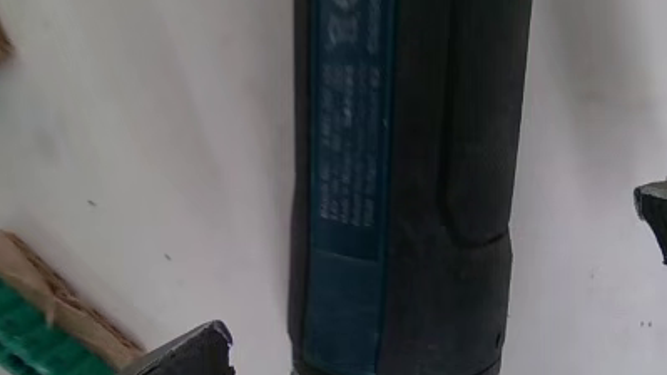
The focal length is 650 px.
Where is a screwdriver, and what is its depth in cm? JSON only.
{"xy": [402, 153], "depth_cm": 9.6}
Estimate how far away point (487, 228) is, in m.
0.108
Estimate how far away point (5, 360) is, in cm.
15.5
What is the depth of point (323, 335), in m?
0.107
